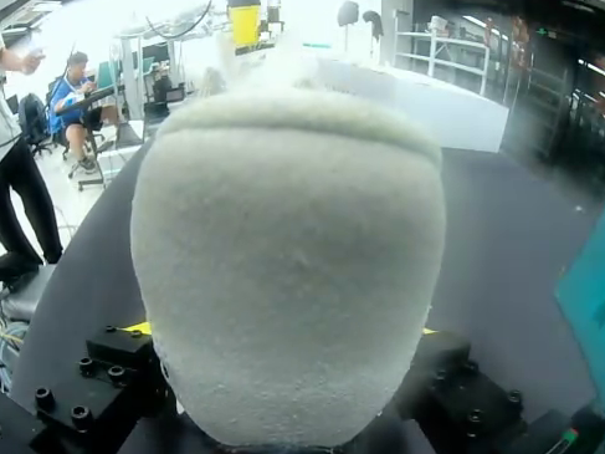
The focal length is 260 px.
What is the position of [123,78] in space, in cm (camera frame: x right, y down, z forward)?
(-143.0, -120.7, 151.0)

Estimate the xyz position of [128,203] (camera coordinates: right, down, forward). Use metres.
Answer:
(-0.170, -0.023, 0.216)

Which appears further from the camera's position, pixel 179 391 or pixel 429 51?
pixel 429 51

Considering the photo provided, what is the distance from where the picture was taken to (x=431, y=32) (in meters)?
2.74

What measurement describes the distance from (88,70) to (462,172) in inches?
127.60

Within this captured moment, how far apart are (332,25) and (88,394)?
473.9cm

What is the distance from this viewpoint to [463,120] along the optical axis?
0.35 metres

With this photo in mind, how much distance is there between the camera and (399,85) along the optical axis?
304 mm

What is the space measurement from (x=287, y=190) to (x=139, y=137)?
6.515 feet

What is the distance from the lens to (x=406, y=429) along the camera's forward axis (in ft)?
0.29

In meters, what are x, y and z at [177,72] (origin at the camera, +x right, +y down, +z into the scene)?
(-1.758, -2.212, 2.969)

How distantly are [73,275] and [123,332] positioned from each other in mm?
136

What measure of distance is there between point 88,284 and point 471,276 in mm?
278

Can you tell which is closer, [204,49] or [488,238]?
[488,238]

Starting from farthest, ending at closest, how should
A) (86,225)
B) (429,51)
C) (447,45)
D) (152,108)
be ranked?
(429,51) → (447,45) → (152,108) → (86,225)

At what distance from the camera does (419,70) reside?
367.2cm

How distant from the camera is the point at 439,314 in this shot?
140mm

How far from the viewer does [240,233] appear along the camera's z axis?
0.04 metres

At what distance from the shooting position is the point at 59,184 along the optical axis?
1.74 metres

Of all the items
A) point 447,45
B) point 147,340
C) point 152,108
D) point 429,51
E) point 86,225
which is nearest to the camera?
point 147,340

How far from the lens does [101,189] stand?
64.81 inches

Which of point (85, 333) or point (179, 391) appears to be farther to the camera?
point (85, 333)

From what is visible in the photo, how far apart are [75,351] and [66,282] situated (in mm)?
64
